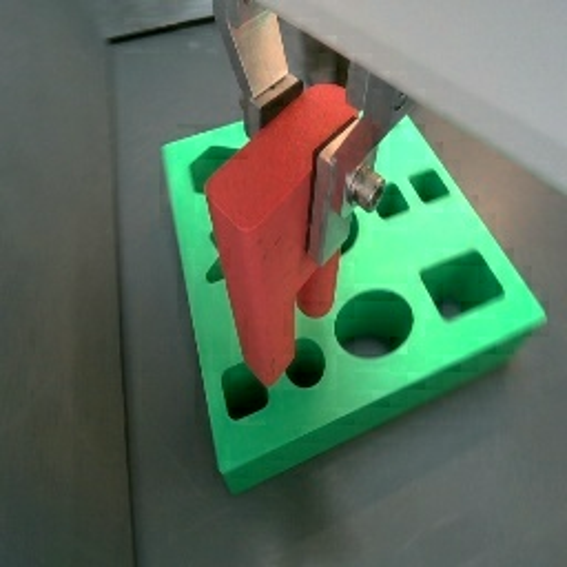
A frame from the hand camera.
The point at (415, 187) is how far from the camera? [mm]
308
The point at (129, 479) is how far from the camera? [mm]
241
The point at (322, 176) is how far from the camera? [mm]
116
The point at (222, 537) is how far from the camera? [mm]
225
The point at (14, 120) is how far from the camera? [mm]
296
